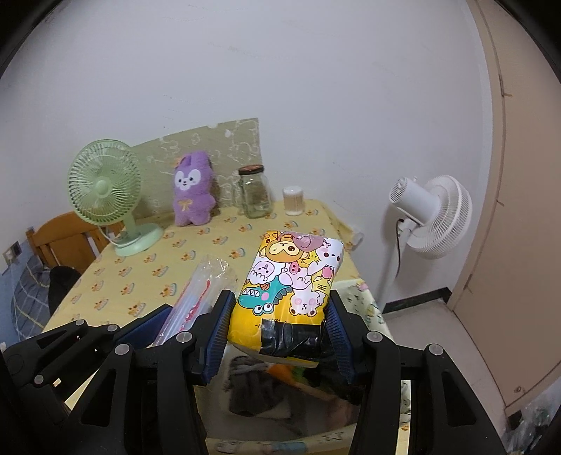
Q: How far from the dark lid at (x=251, y=169) is the green patterned board at (x=224, y=147)? No need to be exact.
A: 0.16 m.
Q: Would you say the green patterned board at (x=224, y=147) or the open fabric storage bin at (x=364, y=304) is farther from the camera?
A: The green patterned board.
Q: Where along the depth axis is the dark lid at (x=251, y=169), counting from the camera? No need to be exact.
A: 0.54 m.
Q: From this vantage point, how far off is the point at (x=125, y=116)? No need to be exact.
A: 0.50 m.
Q: which of the plain white wall at (x=280, y=70) and the yellow cartoon-printed soft tissue pack at (x=290, y=286) does the camera see from farther away
A: The plain white wall.
Q: What's the range from the camera to the table at (x=157, y=273)? No need to be exact.
A: 0.42 m.
Q: depth of the point at (x=330, y=316)
No need to be exact.
A: 0.10 m.
Q: Give me the depth of the point at (x=160, y=201). No need to be exact.
A: 0.67 m.
